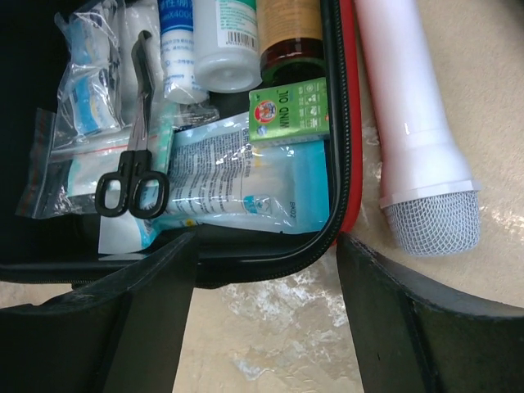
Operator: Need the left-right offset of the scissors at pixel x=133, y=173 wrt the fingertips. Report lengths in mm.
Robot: 91 mm left
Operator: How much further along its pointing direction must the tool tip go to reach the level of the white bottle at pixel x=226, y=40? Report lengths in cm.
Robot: 11.5 cm
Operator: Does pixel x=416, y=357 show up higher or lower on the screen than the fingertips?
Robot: lower
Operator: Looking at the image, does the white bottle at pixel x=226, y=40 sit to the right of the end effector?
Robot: no
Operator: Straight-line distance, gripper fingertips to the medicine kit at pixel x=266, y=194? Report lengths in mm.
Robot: 56 mm
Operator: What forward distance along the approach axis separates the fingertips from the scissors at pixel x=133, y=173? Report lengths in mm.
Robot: 73 mm
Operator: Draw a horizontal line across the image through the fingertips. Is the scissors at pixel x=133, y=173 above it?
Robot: yes
